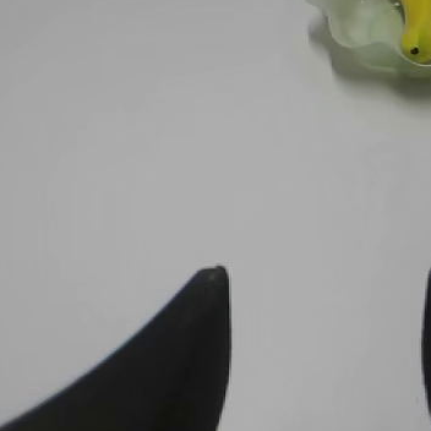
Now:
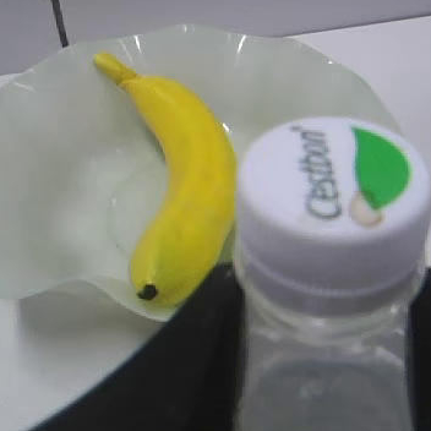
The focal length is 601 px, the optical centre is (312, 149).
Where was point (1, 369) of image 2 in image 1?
[328, 86]
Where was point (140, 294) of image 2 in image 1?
[411, 51]
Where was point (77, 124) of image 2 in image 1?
out of view
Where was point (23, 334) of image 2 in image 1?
[335, 75]
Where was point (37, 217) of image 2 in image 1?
[341, 23]
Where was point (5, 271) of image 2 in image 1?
[341, 38]
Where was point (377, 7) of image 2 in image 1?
out of view
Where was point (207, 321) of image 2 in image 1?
on the gripper
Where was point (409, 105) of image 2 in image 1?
out of view
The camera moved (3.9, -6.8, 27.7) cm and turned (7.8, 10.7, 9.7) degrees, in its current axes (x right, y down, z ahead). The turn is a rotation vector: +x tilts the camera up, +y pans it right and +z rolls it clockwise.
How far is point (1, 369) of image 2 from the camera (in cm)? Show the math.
Same point in image 1: (328, 86)
Lens distortion: too large to triangulate
Depth ≈ 24.9 cm
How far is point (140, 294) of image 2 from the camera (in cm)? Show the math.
Same point in image 1: (411, 51)
Lens distortion: small
With the camera's turn undone = (411, 51) rotated by (-7.8, -10.7, -9.7) degrees = (287, 129)
Parallax in y = 129 - 294 = -165 px
Pixels from centre = 129 - 149 = -20 px
Depth = (focal length * move down - pixels from centre * move ahead) / parallax = (601 * (-6.8) - (-20) * 27.7) / (-165) = (-4086.8 - (-554)) / (-165) = -3532.8 / (-165) = 21.4 cm
